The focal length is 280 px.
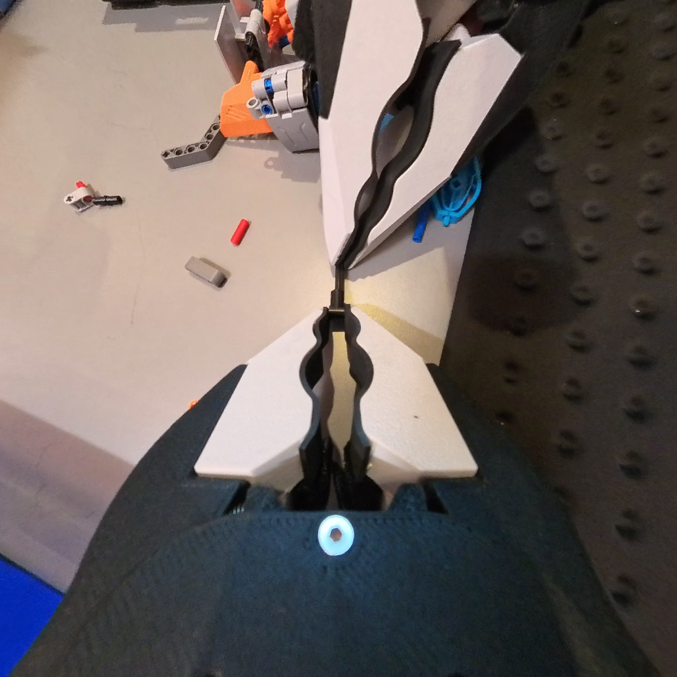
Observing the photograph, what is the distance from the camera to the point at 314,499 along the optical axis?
0.437 ft

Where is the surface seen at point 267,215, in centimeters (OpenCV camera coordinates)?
(-4.4, -7.5, 17.3)

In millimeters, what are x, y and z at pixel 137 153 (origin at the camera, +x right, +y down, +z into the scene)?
(-136, -125, 192)

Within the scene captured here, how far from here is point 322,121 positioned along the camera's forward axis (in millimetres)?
106

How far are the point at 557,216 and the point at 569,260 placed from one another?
0.077ft

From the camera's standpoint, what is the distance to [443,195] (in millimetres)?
158

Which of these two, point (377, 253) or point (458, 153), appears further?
point (377, 253)

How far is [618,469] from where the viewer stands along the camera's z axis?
0.359ft

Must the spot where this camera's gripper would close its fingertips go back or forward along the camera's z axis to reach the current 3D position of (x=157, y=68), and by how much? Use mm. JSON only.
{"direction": "forward", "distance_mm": 58}

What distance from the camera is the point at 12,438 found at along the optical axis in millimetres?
152

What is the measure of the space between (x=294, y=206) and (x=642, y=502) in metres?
0.211

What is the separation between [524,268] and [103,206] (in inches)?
9.83

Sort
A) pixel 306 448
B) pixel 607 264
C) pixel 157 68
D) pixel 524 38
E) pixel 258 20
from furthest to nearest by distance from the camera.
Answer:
pixel 157 68 > pixel 258 20 > pixel 607 264 > pixel 524 38 > pixel 306 448

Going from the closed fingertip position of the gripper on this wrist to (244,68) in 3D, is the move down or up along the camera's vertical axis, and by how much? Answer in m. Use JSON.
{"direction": "up", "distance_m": 0.138}

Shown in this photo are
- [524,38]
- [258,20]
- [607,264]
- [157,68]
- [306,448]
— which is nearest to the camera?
[306,448]

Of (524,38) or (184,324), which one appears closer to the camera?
(524,38)

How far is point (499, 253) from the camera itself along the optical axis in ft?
0.447

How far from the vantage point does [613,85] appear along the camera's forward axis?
0.151 metres

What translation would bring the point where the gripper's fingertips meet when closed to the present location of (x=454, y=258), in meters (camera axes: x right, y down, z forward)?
(0.064, -0.029, 0.005)

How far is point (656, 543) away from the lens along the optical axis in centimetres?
10.3

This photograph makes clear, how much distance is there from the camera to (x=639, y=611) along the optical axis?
9.9 centimetres

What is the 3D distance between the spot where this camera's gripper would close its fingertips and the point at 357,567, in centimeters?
11.8

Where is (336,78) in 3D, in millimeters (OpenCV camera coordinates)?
(-1, -89, 97)

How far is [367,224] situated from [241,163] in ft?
0.357

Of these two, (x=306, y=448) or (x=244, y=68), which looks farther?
(x=244, y=68)

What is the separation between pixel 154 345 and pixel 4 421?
8.9 cm

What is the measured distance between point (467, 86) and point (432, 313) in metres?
0.092
